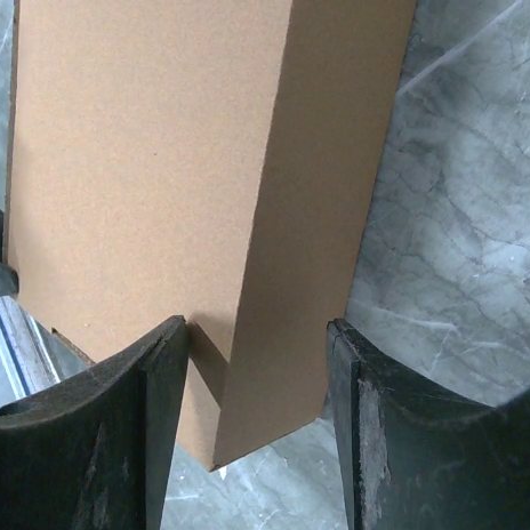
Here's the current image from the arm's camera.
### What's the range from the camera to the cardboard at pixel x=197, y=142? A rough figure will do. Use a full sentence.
The distance from the camera to the cardboard at pixel x=197, y=142 is 5 inches.

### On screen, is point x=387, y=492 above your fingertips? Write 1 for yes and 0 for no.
0.

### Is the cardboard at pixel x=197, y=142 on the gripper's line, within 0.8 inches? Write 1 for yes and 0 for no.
0

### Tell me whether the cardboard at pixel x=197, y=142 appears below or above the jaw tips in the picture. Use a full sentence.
The cardboard at pixel x=197, y=142 appears above the jaw tips in the picture.

